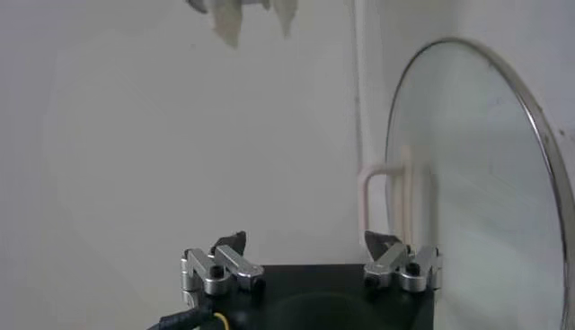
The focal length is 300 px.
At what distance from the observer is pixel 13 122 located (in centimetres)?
60.7

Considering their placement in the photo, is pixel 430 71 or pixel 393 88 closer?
pixel 430 71

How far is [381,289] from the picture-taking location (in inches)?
6.02

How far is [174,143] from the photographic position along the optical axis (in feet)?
1.993

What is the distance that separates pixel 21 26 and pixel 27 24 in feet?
0.045

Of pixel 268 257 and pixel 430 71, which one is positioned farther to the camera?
pixel 268 257

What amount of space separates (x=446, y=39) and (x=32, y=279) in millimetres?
889

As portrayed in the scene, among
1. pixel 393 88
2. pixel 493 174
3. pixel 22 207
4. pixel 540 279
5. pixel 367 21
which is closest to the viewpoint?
pixel 540 279

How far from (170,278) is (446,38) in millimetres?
669

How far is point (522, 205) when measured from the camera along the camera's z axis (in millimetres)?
171

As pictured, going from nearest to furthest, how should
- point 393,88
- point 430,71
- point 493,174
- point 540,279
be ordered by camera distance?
point 540,279
point 493,174
point 430,71
point 393,88

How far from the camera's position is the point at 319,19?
57.0 cm

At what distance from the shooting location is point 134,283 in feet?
2.132

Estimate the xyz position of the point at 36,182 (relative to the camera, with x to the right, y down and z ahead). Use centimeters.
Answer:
(-54.2, 3.1, 62.3)

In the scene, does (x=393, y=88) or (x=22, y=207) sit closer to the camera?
(x=393, y=88)

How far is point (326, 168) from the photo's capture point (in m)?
0.613

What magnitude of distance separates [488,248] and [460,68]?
0.435 feet

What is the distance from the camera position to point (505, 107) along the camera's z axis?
0.177 metres

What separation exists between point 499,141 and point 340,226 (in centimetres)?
46.9

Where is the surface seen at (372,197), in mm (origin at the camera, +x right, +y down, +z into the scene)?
(147, 54, 530)

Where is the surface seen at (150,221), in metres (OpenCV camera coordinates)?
(-0.300, 0.116, 0.631)

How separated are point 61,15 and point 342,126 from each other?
598mm

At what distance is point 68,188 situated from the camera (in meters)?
0.623
